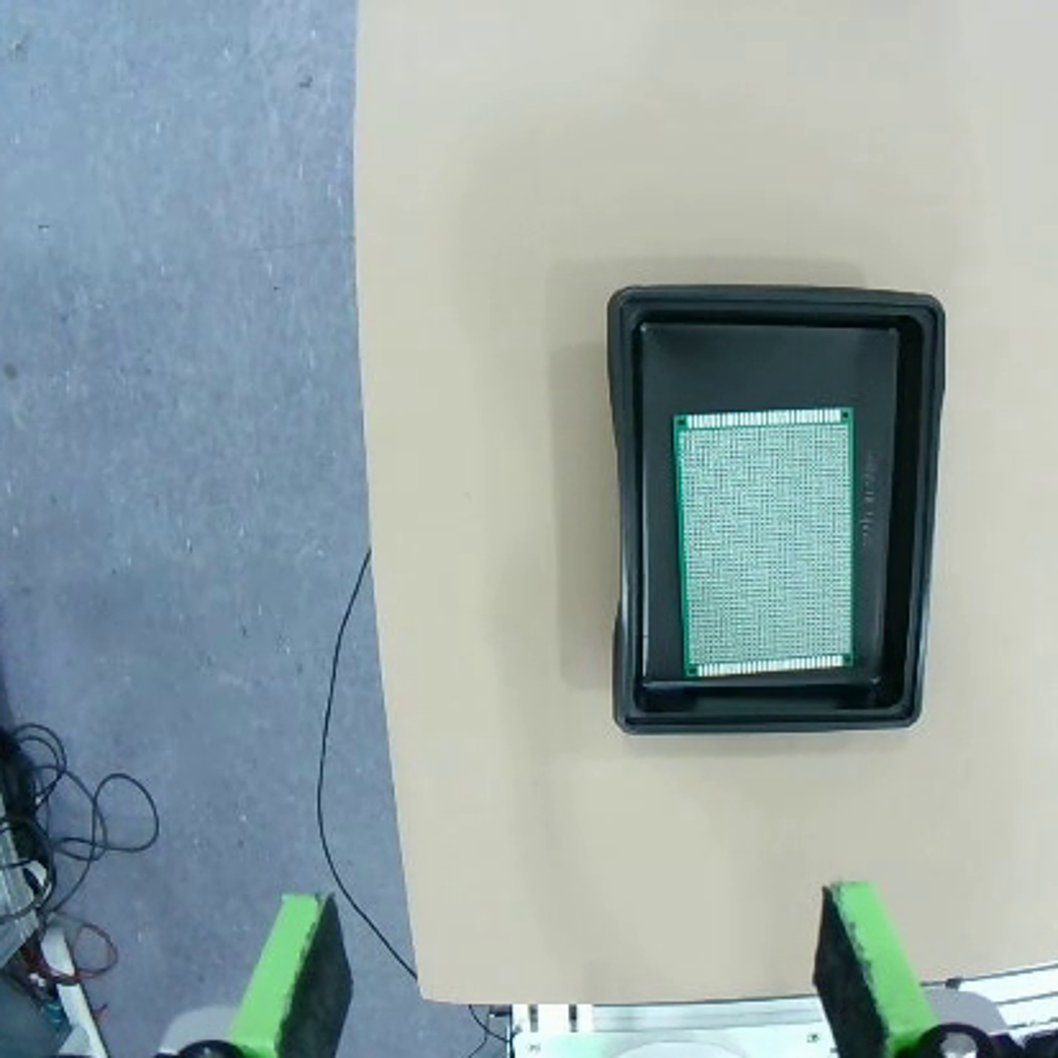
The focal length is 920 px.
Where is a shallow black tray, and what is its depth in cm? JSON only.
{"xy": [692, 347], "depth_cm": 38.1}
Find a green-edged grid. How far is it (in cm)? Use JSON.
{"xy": [767, 475], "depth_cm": 39.7}
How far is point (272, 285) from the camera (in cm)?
117.2
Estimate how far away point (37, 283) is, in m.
1.17
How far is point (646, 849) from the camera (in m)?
0.45
